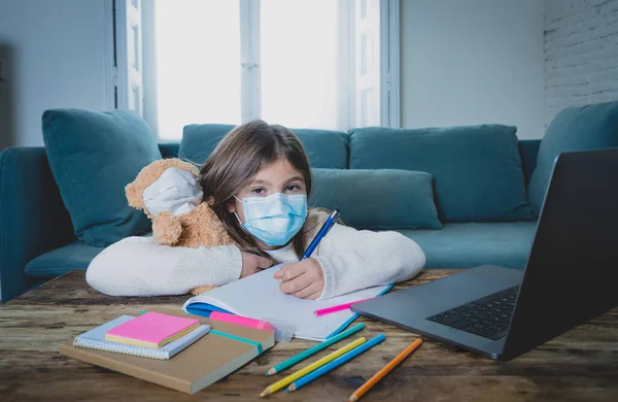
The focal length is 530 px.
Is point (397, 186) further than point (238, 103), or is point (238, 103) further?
point (238, 103)

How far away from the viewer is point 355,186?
2.13 m

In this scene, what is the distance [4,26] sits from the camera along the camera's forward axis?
3445 mm

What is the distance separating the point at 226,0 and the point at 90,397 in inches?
140

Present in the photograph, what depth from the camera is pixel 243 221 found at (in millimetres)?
1179

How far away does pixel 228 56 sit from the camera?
3.70 meters

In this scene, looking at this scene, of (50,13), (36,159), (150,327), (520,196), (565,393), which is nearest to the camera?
(565,393)

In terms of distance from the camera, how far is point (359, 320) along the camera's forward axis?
705mm

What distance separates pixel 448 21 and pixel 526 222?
1.96 metres

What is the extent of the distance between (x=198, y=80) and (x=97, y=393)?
3.41 m

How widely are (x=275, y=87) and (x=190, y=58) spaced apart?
62 cm

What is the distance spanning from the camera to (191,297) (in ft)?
2.81

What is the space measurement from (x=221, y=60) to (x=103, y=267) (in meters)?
3.03

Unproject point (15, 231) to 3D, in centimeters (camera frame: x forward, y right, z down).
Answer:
(177, -98, 10)

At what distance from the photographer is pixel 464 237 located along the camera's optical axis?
1990 millimetres

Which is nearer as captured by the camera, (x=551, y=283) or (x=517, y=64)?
(x=551, y=283)

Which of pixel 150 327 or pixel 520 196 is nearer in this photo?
pixel 150 327

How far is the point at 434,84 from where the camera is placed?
148 inches

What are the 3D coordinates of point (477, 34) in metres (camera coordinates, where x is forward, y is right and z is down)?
(3.77, 1.20, -1.18)

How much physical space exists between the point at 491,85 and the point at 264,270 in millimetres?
3337

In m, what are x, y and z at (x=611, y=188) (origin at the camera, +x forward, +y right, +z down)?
(0.54, 0.31, -0.01)

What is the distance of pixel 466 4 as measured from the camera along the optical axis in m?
3.74

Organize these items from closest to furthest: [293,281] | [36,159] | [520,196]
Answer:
[293,281] < [36,159] < [520,196]
